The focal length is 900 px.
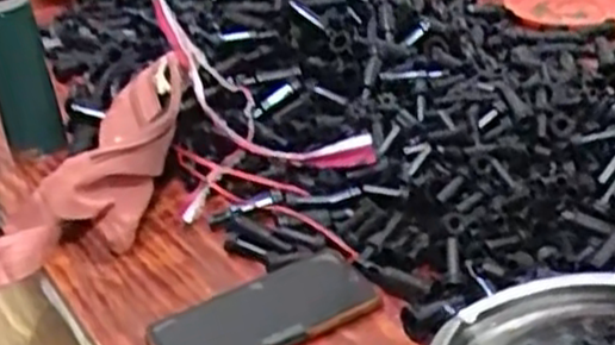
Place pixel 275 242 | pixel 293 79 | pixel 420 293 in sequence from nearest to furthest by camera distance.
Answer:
pixel 420 293, pixel 275 242, pixel 293 79

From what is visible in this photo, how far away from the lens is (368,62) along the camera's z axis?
3.017 ft

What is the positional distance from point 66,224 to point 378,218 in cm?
26.7

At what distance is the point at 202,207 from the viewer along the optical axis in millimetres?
814

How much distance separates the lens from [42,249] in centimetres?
77.0

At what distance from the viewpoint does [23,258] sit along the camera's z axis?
761mm

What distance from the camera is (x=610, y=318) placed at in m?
0.585

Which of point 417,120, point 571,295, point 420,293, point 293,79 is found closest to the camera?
point 571,295

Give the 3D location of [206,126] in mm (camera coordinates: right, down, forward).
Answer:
(-101, -46, 893)

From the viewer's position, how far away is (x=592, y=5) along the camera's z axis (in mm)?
1225

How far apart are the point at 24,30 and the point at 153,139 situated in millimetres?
216

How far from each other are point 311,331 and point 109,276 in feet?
0.647

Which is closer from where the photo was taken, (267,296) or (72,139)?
(267,296)

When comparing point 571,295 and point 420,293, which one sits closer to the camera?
point 571,295

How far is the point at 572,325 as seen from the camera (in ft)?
1.962

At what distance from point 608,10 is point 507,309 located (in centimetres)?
75.2

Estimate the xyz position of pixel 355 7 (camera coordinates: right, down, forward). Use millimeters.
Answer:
(55, -187, 1014)

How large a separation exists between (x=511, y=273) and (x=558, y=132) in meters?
0.155

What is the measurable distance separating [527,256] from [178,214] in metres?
0.323

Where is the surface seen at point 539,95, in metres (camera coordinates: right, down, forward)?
(0.201, -0.067, 0.781)

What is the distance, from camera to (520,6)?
1.221 m

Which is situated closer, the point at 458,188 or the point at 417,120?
the point at 458,188

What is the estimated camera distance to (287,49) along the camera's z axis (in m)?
0.965
